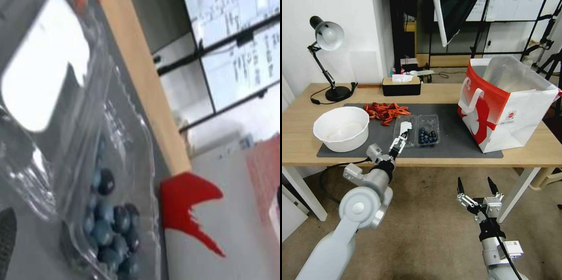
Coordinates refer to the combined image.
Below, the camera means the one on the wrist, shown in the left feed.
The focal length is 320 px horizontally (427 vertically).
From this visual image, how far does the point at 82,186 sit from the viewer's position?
23.2 cm

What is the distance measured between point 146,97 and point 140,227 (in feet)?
1.17

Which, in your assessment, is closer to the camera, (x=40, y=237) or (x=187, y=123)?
(x=40, y=237)

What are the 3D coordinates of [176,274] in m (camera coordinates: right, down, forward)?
(0.051, 0.142, 0.432)

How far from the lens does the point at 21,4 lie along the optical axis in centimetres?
22.7

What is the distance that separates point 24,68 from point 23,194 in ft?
0.20

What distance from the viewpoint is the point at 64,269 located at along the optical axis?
21.8 centimetres

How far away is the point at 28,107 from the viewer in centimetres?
19.3

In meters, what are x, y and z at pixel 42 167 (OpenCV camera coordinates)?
(-0.066, 0.014, 0.209)

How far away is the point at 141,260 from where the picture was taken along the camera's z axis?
269 millimetres

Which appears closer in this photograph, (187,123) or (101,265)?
(101,265)

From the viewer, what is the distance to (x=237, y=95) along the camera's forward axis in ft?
9.56

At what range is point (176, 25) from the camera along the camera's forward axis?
2.77 meters

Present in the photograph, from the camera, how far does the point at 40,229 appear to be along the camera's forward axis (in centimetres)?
20.6

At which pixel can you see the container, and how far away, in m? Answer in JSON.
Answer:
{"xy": [112, 227], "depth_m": 0.259}

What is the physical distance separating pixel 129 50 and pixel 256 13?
2.17m

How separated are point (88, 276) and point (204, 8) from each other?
2.43 meters

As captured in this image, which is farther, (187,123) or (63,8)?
(187,123)

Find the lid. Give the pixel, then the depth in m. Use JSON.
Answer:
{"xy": [44, 74], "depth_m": 0.215}
